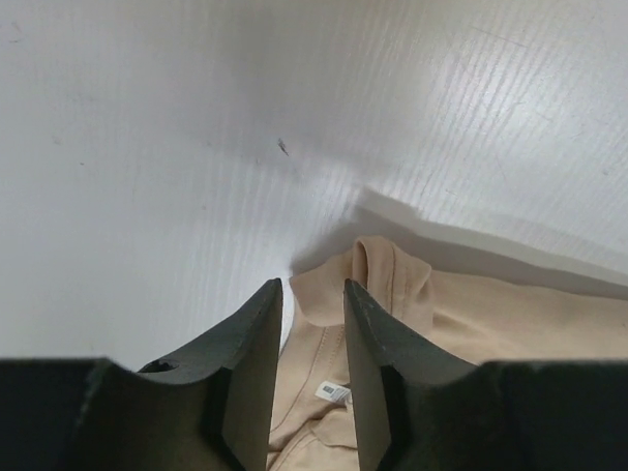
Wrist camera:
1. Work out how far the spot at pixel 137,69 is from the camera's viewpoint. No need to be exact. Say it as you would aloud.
One hundred sixty-five millimetres.
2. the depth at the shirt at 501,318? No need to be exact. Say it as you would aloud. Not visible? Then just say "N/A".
Two hundred six millimetres.
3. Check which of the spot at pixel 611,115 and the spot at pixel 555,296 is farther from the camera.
The spot at pixel 555,296.
